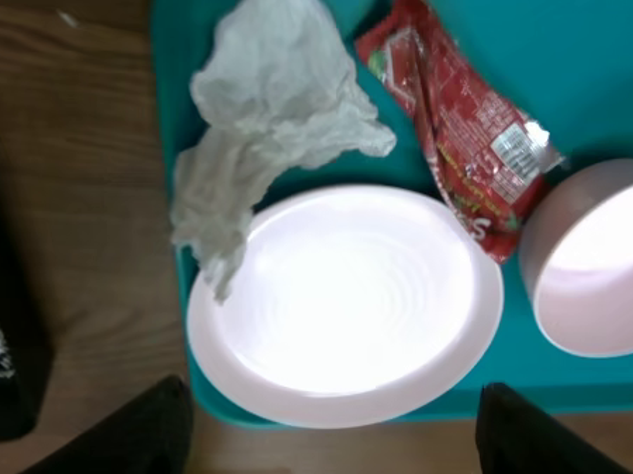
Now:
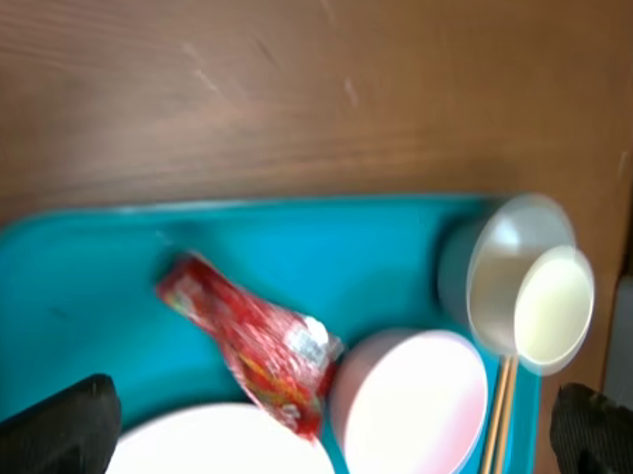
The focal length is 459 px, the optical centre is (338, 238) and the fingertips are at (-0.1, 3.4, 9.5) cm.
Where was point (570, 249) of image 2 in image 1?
out of view
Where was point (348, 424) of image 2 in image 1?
[548, 261]
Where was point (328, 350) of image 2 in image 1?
[544, 167]
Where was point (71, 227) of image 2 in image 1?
out of view
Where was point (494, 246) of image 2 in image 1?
out of view
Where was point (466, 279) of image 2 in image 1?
out of view
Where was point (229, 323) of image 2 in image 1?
[437, 106]
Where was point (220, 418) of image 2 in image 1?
[393, 207]
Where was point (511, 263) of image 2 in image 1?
out of view
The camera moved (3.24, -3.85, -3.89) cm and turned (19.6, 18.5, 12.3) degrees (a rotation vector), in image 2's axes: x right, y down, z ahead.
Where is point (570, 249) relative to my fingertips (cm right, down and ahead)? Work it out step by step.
Same point in image 1: out of view, so can't triangulate
Estimated depth ≈ 29.7 cm
Right of the camera ≈ 15.2 cm
Down from the camera ≈ 0.7 cm
Offset = (right, down, depth) − fingertips = (15.2, 0.7, 29.7) − (-0.1, 3.4, 9.5) = (15.3, -2.7, 20.2) cm
Would the fingertips close on that exact spot? no
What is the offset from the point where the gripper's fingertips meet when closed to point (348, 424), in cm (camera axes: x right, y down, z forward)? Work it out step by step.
Same point in image 1: (548, 261)
Lens distortion: small
With the camera's turn undone = (548, 261) rotated by (-19.6, -18.5, -12.3) degrees = (411, 388)
Shift in x = 411 − 348 = 63 px
Pixels from centre = 411 − 338 = 73 px
Depth = (focal length × move right − pixels from centre × move ahead) ÷ shift = (459 × 3.24 − 73 × (-3.89)) ÷ 63 = (1487.16 − (-283.97)) ÷ 63 = 1771.13 ÷ 63 = 28.1 cm
Right of the camera = (x − centre x) × depth ÷ focal length = (348 − 338) × 28.1 ÷ 459 = 0.6 cm
Down from the camera = (y − centre y) × depth ÷ focal length = (424 − 238) × 28.1 ÷ 459 = 11.4 cm
Offset = (right, down, depth) − fingertips = (0.6, 11.4, 28.1) − (-0.1, 3.4, 9.5) = (0.7, 8.0, 18.6) cm
Would the fingertips close on that exact spot? no
